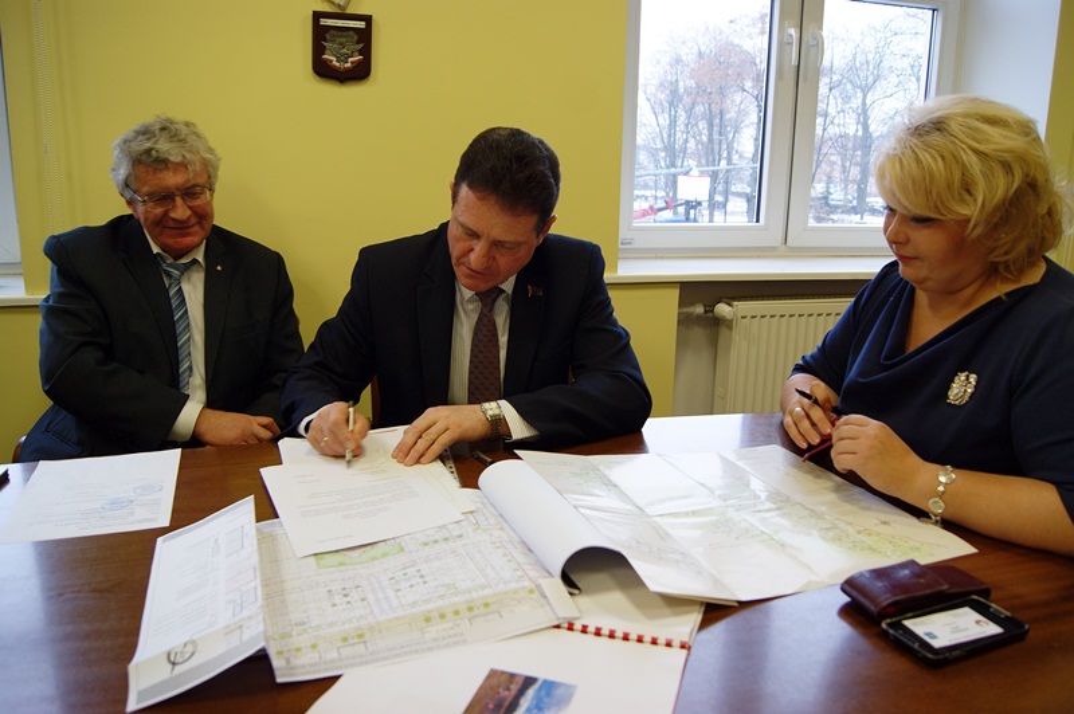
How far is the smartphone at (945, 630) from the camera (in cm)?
79.8
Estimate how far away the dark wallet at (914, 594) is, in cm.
86.4
